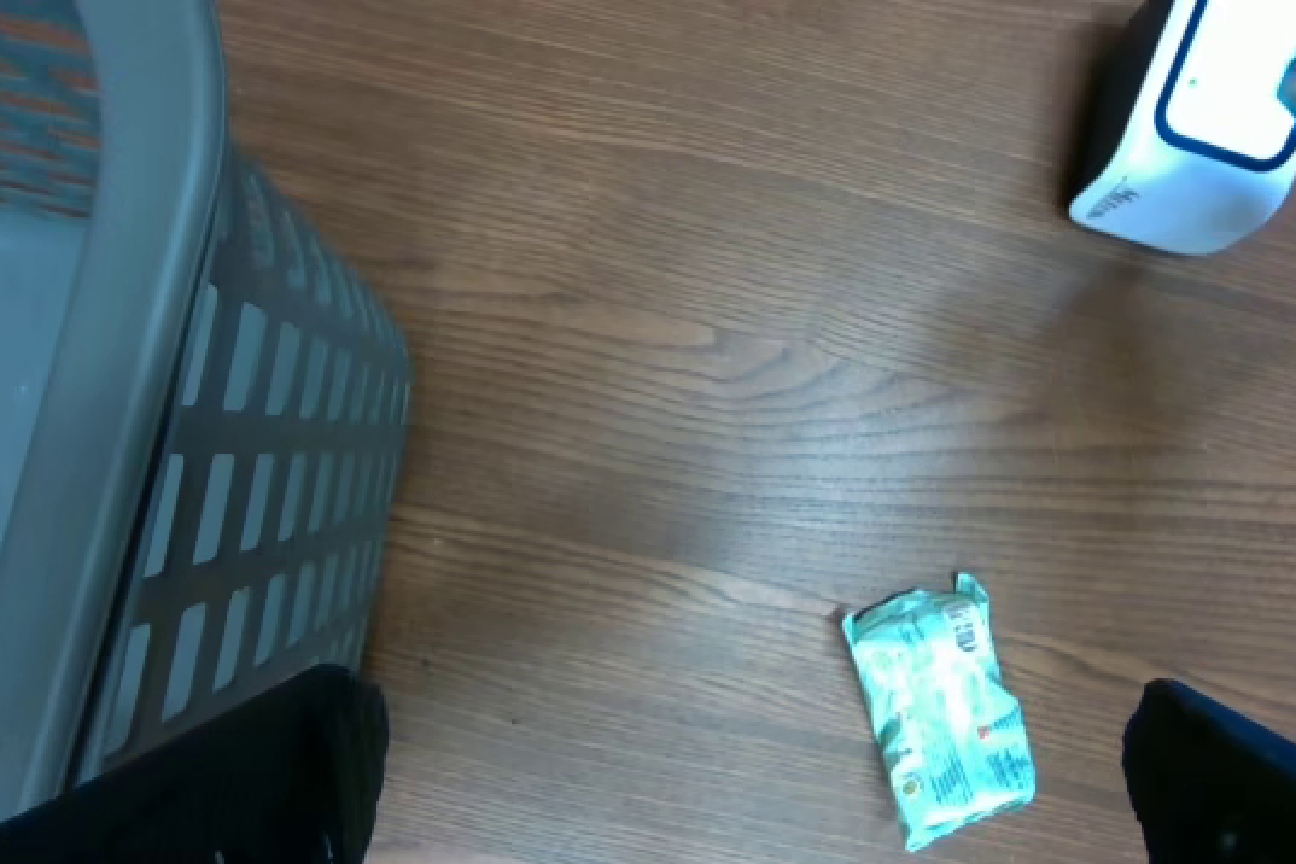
[request] Judging from the image, how far is the packet at [944, 713] from the grey slatted basket at [252, 505]?
(A) 594 mm
(B) 313 mm
(C) 165 mm
[reply] (B)
[request] The packet at [944, 713], length end to end?
(A) 113 mm
(B) 59 mm
[reply] (A)
[request] How wide is the packet at [944, 713] where the fingers would close on it?
(A) 120 mm
(B) 67 mm
(C) 216 mm
[reply] (B)
[request] In terms of distance to the camera, which is greater: the packet at [944, 713] or the grey slatted basket at [252, 505]?
(A) the packet
(B) the grey slatted basket
[reply] (A)
